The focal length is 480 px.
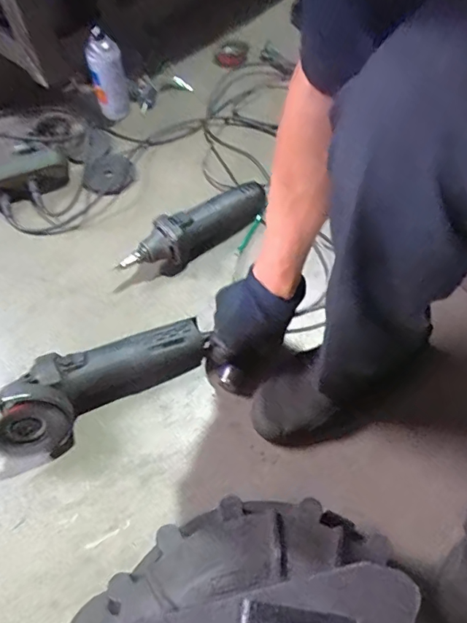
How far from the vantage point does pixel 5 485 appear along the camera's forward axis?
0.599 metres

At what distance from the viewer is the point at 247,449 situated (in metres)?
0.623

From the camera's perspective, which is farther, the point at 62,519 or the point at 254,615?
the point at 62,519

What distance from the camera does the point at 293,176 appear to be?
474 millimetres

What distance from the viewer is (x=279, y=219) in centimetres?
51.7

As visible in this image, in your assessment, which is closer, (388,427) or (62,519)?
(62,519)

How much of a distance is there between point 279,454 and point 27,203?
59.9 centimetres

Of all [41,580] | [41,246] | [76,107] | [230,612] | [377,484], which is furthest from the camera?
[76,107]

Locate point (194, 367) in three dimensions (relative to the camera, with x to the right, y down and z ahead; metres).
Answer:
(-0.054, 0.078, 0.670)

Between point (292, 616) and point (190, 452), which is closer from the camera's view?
point (292, 616)

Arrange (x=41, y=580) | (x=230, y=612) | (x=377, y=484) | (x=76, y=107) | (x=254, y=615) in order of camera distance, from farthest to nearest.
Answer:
(x=76, y=107) → (x=377, y=484) → (x=41, y=580) → (x=230, y=612) → (x=254, y=615)

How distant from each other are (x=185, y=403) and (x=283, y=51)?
0.825 metres

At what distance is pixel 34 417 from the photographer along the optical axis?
569 mm

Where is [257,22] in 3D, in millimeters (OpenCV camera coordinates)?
(54, -642, 1069)

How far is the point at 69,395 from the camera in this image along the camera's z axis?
23.72 inches

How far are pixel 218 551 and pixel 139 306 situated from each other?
1.303ft

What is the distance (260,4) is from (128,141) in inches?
19.48

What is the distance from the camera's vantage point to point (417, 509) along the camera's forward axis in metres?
0.582

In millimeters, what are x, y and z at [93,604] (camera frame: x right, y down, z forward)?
(-147, 307, 504)

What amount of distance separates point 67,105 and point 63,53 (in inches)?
3.75

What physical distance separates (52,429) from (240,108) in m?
0.713

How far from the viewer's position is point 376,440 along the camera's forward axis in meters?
0.636

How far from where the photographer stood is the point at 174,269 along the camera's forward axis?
76.0cm
